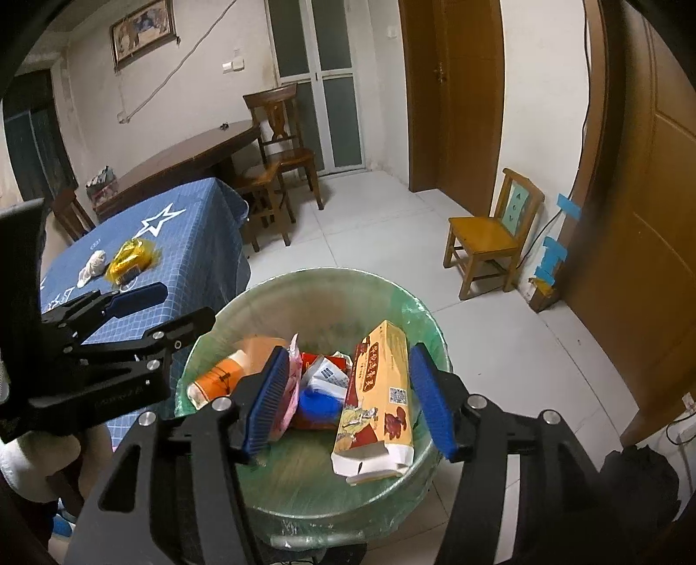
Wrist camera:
- depth of the bin liner at <418, 313>
- 22.9 cm.
- is pixel <202, 192> nearer to camera compared to the long yellow cardboard box at <376, 400>
Reply YES or NO.
- NO.
- depth from camera for pixel <513, 154>
- 87.7 cm.
